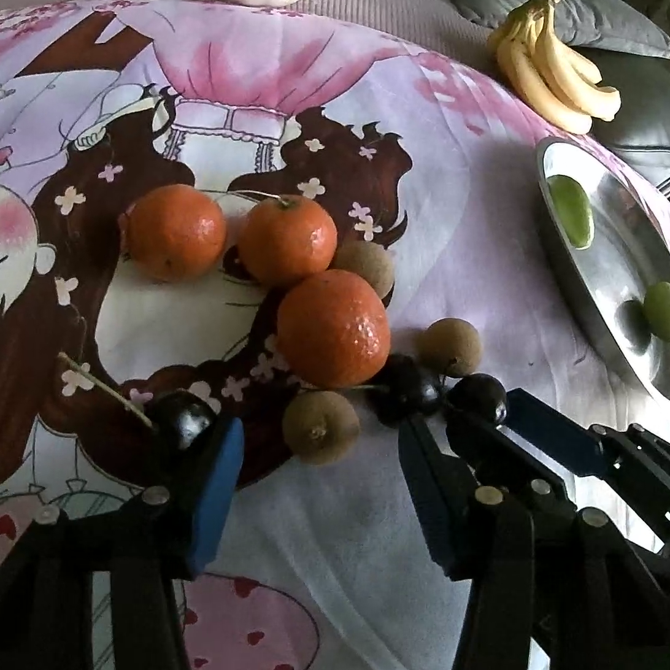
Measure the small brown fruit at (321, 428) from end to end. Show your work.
Physical size ≈ 2.7 cm
Edges: (281, 428), (361, 428)
Apparent size = 361 - 281 = 80 px
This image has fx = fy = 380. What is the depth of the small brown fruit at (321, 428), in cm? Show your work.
Distance from the camera = focal length × physical size / apparent size = 380 × 2.7 / 80 = 12.8 cm
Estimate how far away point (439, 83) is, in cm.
24.9
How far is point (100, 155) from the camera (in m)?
0.141
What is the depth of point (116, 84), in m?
0.158
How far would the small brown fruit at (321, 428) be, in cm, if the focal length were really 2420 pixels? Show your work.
Distance from the camera = focal length × physical size / apparent size = 2420 × 2.7 / 80 = 81.7 cm
